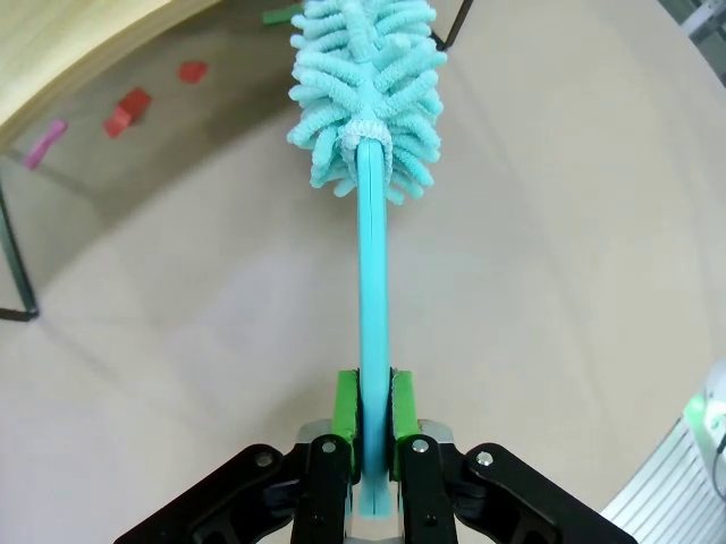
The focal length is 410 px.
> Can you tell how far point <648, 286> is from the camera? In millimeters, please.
Approx. 304 mm
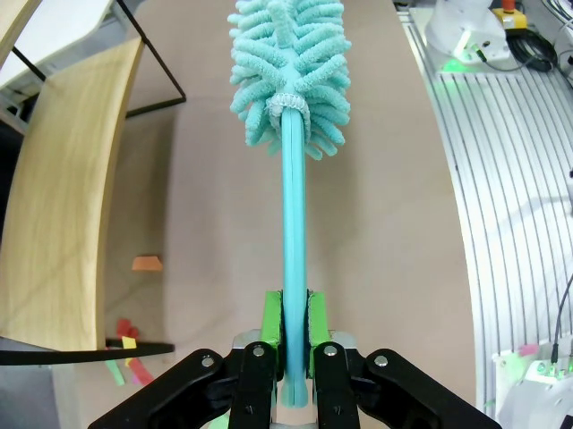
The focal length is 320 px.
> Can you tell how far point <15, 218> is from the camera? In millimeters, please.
Approx. 311 mm
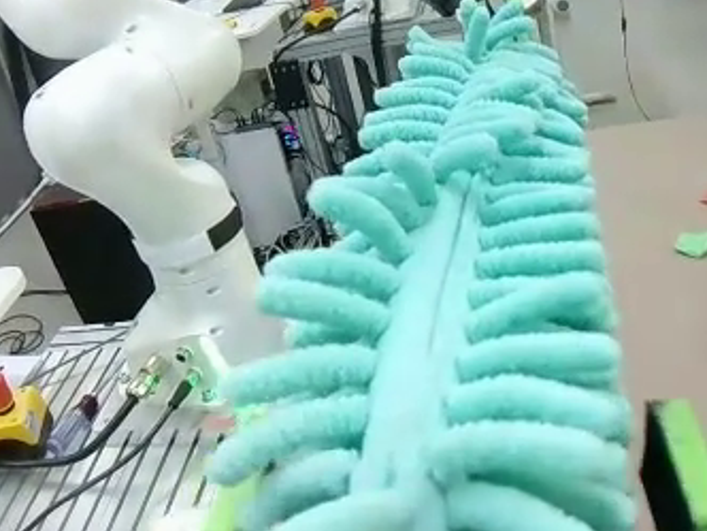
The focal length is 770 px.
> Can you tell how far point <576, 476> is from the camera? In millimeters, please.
Approx. 106 mm
